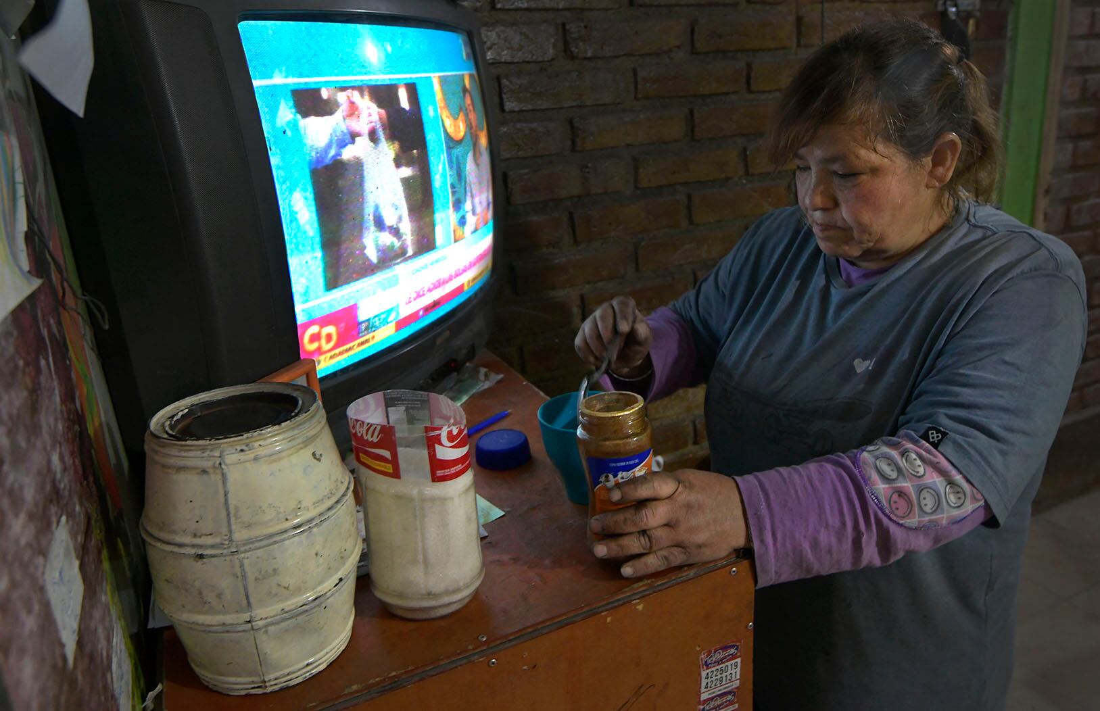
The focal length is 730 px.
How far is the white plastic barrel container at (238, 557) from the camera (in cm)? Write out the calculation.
Edges: (250, 384), (250, 694)
Real span parallel to the image plane ≈ 24.5 cm
Span in the image = 694 - 384 = 310 px
Distance = focal length × real span / span in the image = 730 × 24.5 / 310 = 57.7 cm
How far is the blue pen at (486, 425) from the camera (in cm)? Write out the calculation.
Edges: (467, 434), (510, 411)
Real span parallel to the image plane ≈ 7.5 cm
Span in the image = √((510 - 467)² + (434 - 411)²) = 49 px
Distance = focal length × real span / span in the image = 730 × 7.5 / 49 = 111.7 cm
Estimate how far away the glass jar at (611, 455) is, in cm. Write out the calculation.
Edges: (606, 392), (625, 507)
Real span parallel to the image plane ≈ 11.9 cm
Span in the image = √((625 - 606)² + (507 - 392)²) = 117 px
Distance = focal length × real span / span in the image = 730 × 11.9 / 117 = 74.2 cm
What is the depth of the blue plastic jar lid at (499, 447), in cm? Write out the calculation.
Edges: (474, 451), (531, 451)
Real span parallel to the image plane ≈ 7.5 cm
Span in the image = 531 - 474 = 57 px
Distance = focal length × real span / span in the image = 730 × 7.5 / 57 = 96.1 cm
